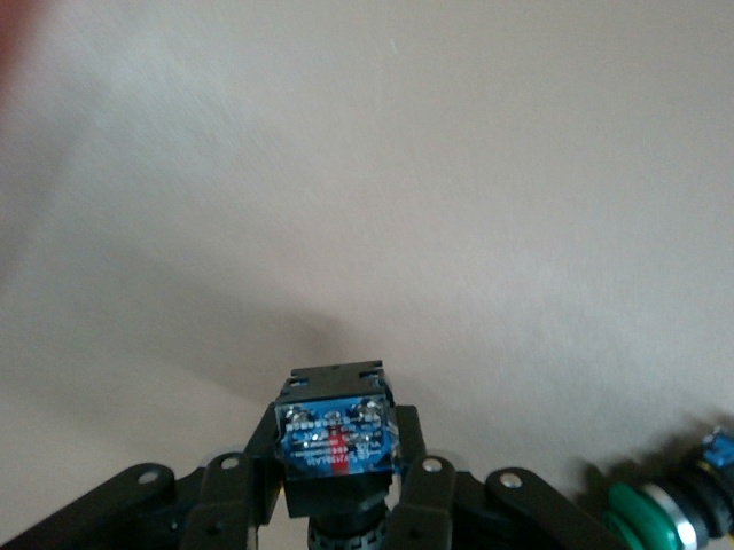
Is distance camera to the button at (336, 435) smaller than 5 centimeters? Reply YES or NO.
NO.

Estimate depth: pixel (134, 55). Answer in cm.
About 18.2 centimeters.

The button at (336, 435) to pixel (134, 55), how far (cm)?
About 17.2 centimeters.

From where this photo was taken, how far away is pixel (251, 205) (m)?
About 0.190 meters.

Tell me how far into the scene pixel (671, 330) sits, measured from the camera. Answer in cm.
About 20.2 centimeters.

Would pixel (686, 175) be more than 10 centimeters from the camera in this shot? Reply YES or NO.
YES.

